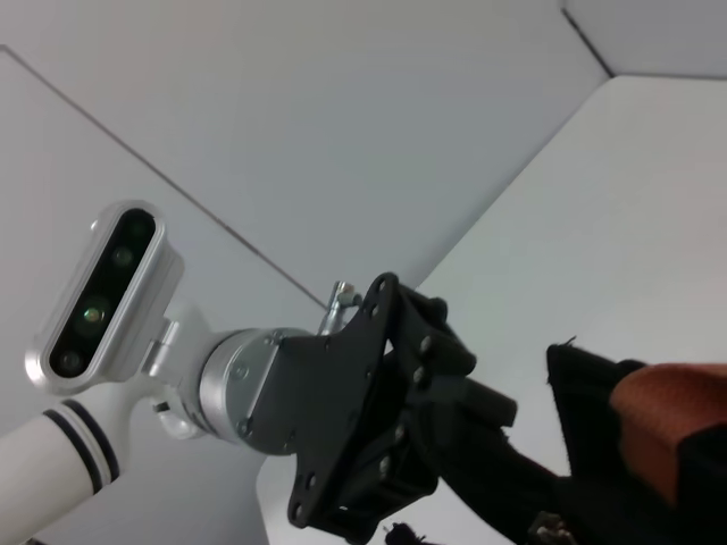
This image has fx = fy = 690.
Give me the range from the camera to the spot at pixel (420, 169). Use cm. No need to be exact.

Around 76 cm.

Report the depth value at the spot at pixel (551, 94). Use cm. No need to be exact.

The depth is 78 cm.

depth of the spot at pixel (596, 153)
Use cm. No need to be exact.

Approximately 68 cm.

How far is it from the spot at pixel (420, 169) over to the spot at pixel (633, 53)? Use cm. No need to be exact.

Around 24 cm, point to point.

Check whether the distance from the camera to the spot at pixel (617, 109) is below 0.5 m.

No.

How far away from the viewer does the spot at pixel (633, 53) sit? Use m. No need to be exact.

Around 0.71 m.

